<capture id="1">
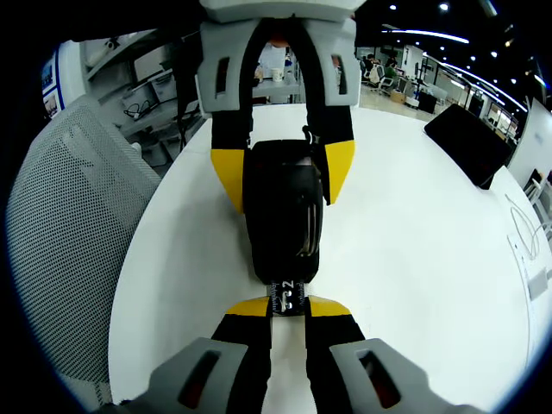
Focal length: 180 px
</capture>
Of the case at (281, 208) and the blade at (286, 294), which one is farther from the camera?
the blade
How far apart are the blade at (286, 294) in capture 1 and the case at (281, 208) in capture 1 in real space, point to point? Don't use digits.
sixty-two millimetres
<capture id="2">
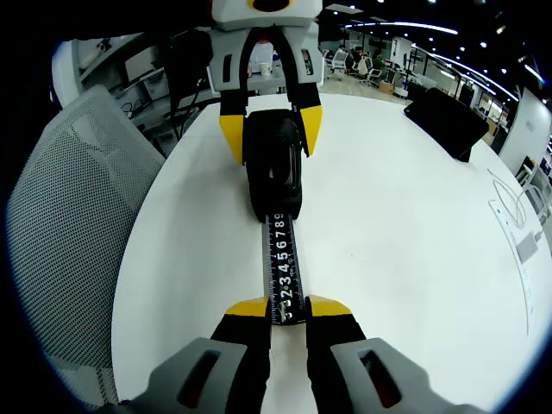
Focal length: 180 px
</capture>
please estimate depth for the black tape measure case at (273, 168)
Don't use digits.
one hundred thirty-two millimetres
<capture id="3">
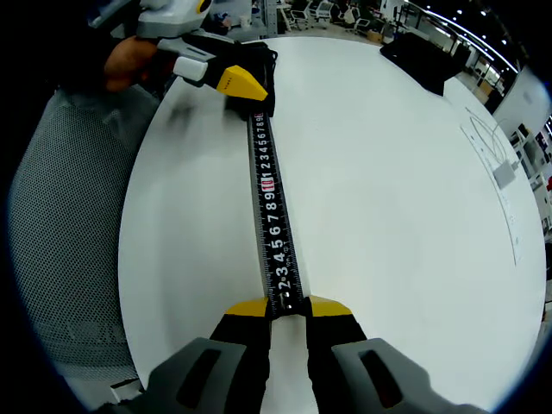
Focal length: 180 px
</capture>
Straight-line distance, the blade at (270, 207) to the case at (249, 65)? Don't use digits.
one hundred forty-eight millimetres
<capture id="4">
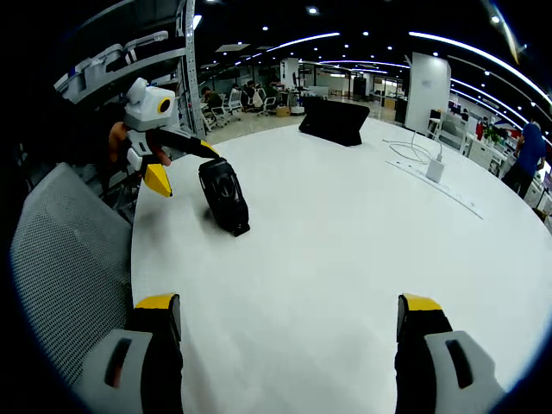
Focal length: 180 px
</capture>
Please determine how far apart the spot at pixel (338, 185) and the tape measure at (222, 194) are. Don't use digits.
two hundred eight millimetres
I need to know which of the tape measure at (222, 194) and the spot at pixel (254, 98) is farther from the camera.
the spot at pixel (254, 98)
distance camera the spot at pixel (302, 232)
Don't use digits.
two hundred thirty-nine millimetres
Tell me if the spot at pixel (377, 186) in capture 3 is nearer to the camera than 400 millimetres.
yes
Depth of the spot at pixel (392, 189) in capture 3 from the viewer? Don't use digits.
one hundred fifty-seven millimetres
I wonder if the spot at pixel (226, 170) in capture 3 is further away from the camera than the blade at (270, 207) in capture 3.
yes
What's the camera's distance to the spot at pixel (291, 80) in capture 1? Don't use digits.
eight hundred sixty-seven millimetres
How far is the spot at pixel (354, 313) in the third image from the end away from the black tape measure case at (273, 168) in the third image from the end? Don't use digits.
one hundred twenty-five millimetres
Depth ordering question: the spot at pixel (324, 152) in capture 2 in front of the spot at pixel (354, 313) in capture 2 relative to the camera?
no
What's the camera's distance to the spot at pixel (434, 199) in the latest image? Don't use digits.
two hundred eighty-two millimetres
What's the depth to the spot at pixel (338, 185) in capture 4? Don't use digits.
three hundred twenty-six millimetres
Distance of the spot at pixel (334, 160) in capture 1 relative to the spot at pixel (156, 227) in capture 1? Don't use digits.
one hundred ninety-four millimetres
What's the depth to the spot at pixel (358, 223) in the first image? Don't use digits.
one hundred sixty-eight millimetres
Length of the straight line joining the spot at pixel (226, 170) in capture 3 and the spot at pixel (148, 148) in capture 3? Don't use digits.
one hundred forty-one millimetres
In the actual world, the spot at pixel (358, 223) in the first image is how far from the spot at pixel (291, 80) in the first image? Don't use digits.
one thousand forty-three millimetres
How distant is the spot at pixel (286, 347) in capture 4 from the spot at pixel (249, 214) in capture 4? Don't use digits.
one hundred ninety-two millimetres
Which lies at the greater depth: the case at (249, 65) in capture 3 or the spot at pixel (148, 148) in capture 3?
the spot at pixel (148, 148) in capture 3
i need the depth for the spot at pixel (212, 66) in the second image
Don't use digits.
one hundred seven millimetres
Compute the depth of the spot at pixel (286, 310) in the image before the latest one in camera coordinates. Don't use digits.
one hundred seven millimetres
